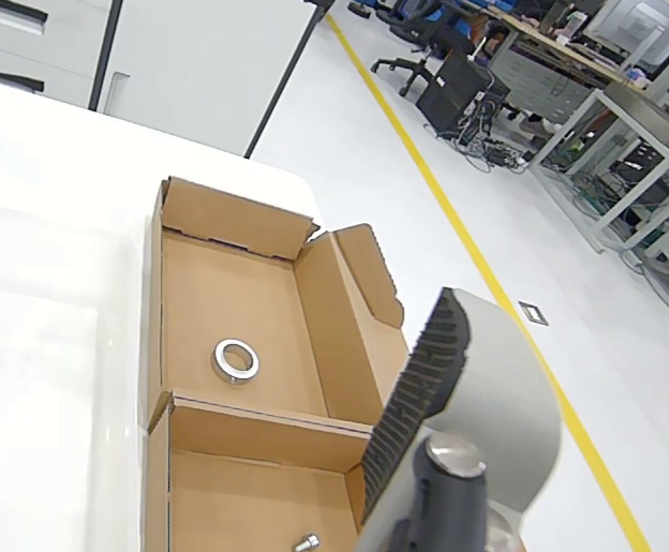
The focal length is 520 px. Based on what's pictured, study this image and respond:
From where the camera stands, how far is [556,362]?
2.483 meters

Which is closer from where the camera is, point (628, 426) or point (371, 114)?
point (628, 426)

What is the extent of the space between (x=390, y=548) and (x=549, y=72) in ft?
14.950

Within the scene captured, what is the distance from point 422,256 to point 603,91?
8.071 ft

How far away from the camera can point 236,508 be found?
1.406ft

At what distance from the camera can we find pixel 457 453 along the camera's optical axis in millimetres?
84

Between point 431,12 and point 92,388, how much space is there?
474.6 centimetres

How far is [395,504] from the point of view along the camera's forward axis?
0.085m

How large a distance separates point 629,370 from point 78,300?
285.2 centimetres

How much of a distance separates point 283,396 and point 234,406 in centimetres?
13.3

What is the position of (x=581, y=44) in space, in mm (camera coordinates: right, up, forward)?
(1790, 1709, 4414)

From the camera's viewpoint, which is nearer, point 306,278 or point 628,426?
point 306,278

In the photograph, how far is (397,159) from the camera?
128.88 inches

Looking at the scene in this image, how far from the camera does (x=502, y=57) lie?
4036 millimetres

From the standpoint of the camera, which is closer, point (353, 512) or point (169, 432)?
point (169, 432)

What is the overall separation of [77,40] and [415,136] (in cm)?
295.7

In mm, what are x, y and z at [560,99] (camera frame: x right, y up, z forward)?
(1591, 1275, 4292)

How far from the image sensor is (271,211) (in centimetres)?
68.3

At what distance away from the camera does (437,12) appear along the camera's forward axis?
4.828 metres

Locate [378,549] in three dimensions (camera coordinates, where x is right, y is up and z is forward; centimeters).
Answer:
(0.7, -4.3, 8.2)

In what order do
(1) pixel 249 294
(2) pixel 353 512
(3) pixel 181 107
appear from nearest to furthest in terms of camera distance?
(2) pixel 353 512
(1) pixel 249 294
(3) pixel 181 107

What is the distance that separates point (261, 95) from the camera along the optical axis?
1.113 m

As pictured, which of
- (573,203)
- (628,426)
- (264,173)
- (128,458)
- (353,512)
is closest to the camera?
(128,458)
